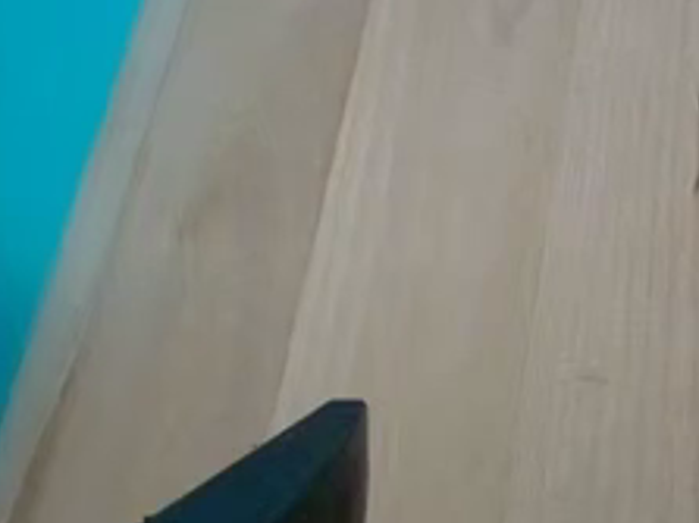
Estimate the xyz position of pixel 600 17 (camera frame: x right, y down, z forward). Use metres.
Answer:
(0.051, -0.050, 0.202)

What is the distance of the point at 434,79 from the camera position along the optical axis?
0.211 metres

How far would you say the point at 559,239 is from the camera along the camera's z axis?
0.186 meters

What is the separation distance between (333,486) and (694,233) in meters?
0.112

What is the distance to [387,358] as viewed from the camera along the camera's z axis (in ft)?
0.624

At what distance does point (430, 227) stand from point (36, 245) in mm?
85

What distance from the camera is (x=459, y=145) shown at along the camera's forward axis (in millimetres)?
202

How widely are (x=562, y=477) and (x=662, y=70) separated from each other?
81 mm

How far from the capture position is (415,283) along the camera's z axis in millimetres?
194

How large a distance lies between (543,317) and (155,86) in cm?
10.9

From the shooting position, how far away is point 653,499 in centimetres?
16.2

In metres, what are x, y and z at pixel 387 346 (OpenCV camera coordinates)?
(0.008, 0.016, 0.191)

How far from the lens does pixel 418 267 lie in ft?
0.640

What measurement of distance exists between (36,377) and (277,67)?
3.28 inches

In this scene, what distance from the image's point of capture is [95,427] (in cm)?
20.8

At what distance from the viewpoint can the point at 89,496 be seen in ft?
0.666

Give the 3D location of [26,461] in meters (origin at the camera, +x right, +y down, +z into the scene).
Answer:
(-0.064, 0.040, 0.211)

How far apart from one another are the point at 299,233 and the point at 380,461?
2.02 inches
